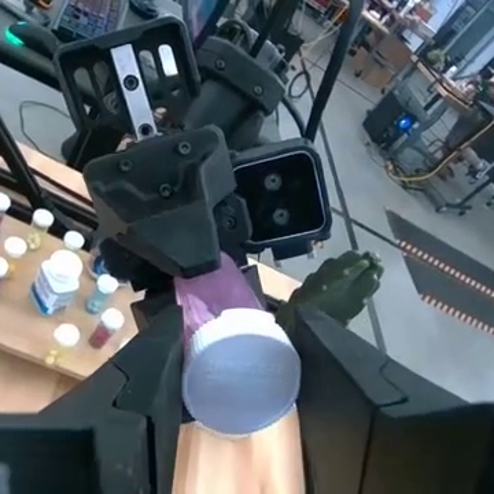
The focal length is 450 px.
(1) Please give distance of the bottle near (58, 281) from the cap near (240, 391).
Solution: About 47.7 cm apart.
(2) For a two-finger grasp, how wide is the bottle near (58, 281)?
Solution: Something like 5.0 cm.
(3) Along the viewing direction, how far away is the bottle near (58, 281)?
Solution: The depth is 53.7 cm.
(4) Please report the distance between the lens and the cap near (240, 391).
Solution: About 9.0 cm from the camera.
